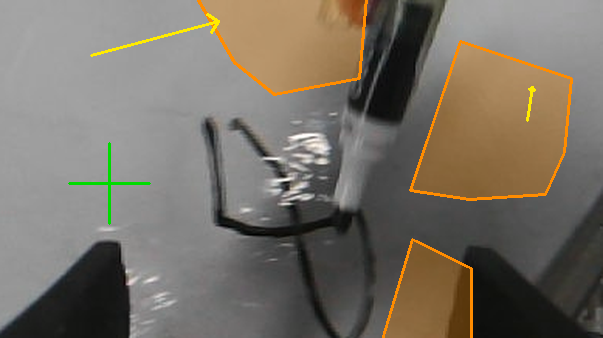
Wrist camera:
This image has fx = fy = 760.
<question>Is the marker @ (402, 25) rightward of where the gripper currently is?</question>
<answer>Yep.</answer>
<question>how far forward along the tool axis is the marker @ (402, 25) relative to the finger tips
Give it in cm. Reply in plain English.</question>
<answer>In the pointing direction, the distance still to close between the jaws and the marker @ (402, 25) is 6.1 cm.</answer>
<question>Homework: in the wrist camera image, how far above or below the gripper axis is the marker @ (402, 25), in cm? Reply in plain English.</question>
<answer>In the wrist camera image, the vertical offset of the marker @ (402, 25) from the gripper's pointing line is 2.5 cm up.</answer>
